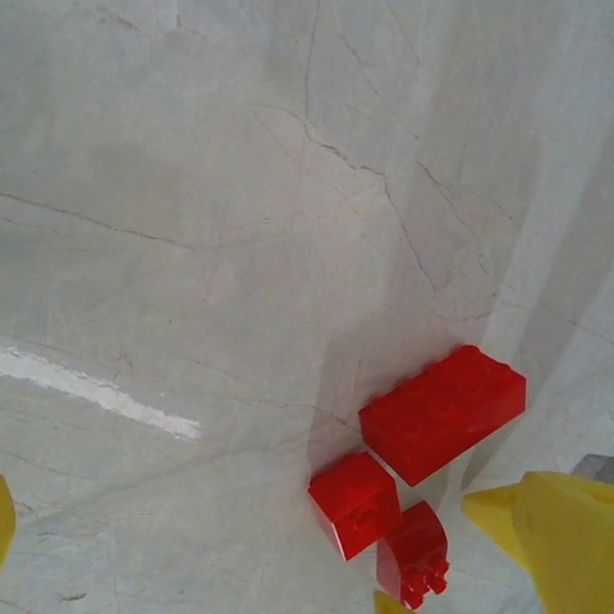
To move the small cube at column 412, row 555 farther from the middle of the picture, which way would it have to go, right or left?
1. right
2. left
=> 1
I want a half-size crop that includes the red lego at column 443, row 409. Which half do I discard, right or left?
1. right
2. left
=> 2
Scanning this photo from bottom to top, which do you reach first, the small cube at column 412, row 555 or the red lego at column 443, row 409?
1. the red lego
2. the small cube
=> 2
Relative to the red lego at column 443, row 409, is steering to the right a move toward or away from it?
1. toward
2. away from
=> 1
